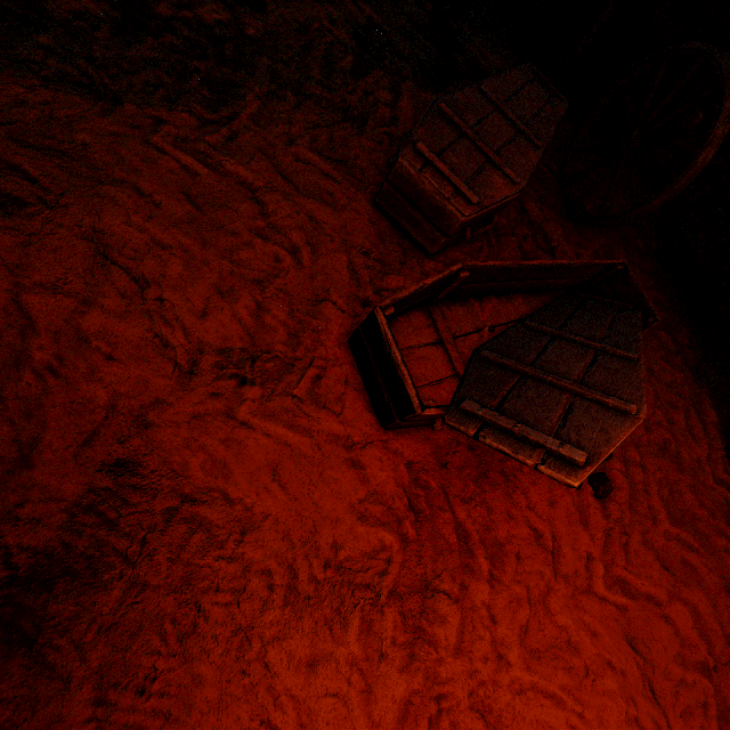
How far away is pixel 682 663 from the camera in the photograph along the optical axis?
1938 mm

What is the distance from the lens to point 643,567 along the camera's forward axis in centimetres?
204

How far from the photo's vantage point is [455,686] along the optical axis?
4.74ft

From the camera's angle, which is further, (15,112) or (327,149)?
(327,149)

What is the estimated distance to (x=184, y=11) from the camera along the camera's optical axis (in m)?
2.08

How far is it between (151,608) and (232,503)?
38 cm

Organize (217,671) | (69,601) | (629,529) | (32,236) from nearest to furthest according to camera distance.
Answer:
(69,601) < (217,671) < (32,236) < (629,529)

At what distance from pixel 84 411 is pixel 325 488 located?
0.93 m

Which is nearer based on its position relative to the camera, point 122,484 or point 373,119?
point 122,484

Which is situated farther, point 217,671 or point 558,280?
point 558,280

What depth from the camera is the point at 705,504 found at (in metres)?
2.45

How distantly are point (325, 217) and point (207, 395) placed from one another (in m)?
1.16

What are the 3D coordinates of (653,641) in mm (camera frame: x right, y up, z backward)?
(1509, -1449, -1912)

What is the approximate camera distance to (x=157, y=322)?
147 centimetres

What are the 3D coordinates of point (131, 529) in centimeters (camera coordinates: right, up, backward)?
(-78, -55, -122)

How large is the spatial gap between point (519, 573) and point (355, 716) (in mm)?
917

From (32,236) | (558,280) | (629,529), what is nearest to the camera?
(32,236)

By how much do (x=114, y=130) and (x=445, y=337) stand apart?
1893 mm

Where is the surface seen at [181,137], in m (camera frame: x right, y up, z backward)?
(-0.93, 1.15, -1.85)

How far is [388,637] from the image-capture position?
140 cm

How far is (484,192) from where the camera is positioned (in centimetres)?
201

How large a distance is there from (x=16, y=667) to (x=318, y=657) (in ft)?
2.90

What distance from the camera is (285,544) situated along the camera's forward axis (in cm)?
139
